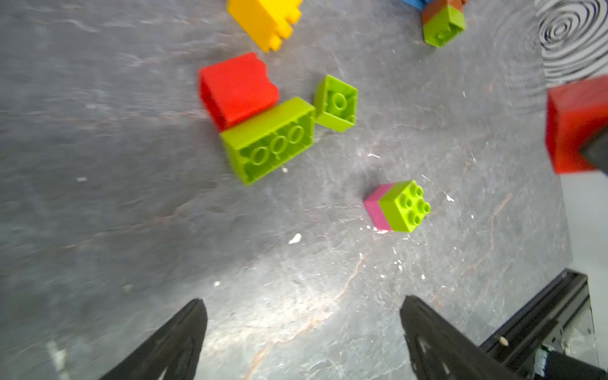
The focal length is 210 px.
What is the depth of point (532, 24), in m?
0.45
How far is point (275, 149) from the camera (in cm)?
15.4
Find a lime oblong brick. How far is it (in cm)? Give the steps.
Position in the image: (267, 140)
Endpoints: (260, 113), (285, 162)
Size in the image = sqrt((285 - 260)**2 + (162 - 113)**2) = 55 px
Actual size ~ 3.7 cm
Depth = focal length * actual size / size in the image = 210 * 3.7 / 55 = 14.1 cm
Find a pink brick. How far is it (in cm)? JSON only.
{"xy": [372, 202], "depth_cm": 20.0}
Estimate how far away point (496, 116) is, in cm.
34.8
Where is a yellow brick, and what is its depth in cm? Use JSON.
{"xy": [267, 19], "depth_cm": 15.0}
